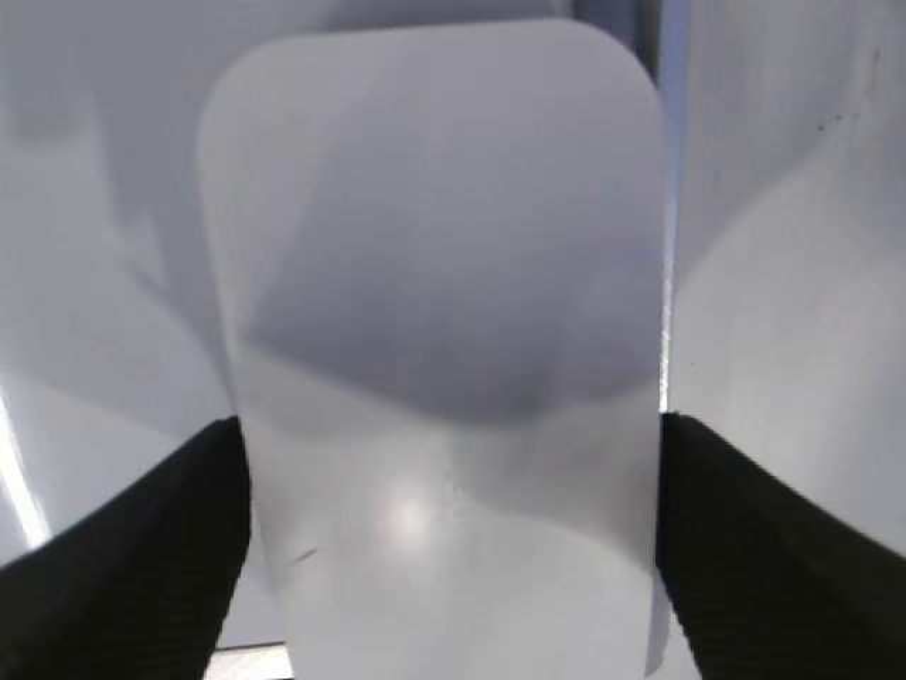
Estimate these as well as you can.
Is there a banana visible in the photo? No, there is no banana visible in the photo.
the 3d offset from hand to the spot seen at (x=440, y=342) in hand frame Roughly 0.1 inches left, 1.1 inches up and 0.4 inches back.
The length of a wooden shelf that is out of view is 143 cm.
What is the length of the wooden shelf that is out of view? The wooden shelf is stated to be 143 cm long.
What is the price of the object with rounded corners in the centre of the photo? The price of that object cannot be determined from the photo.
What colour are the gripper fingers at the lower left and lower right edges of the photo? The gripper fingers are black.
